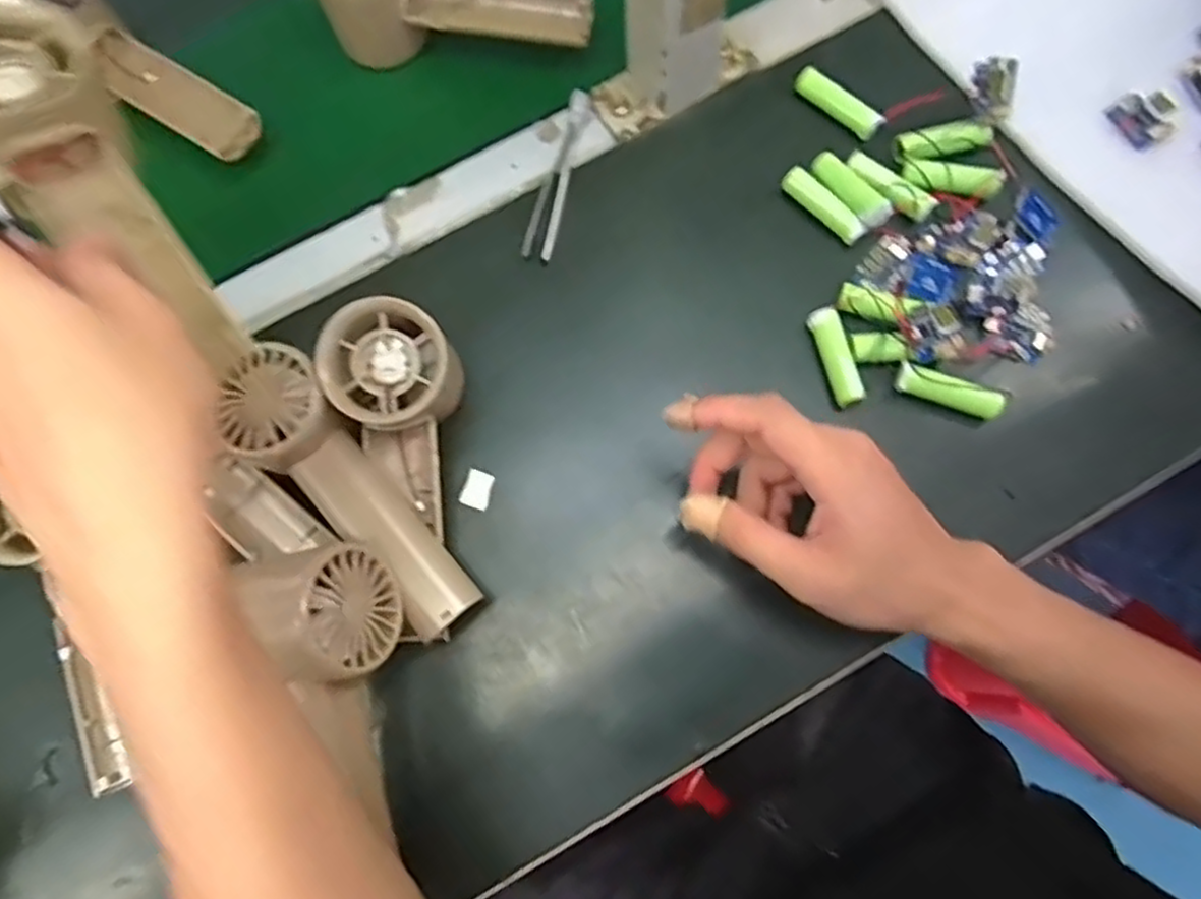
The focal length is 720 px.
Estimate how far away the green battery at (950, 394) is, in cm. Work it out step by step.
Endpoints: (896, 374), (1003, 410)
True span ≈ 5.6 cm
Span in pixels = √((1003 − 896)² + (410 − 374)²) = 113 px
Distance from the camera = focal length × true span ÷ span in pixels = 720 × 5.6 ÷ 113 = 35.7 cm
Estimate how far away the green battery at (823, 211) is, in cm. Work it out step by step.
Endpoints: (786, 173), (861, 237)
True span ≈ 5.3 cm
Span in pixels = √((861 − 786)² + (237 − 173)²) = 99 px
Distance from the camera = focal length × true span ÷ span in pixels = 720 × 5.3 ÷ 99 = 38.5 cm
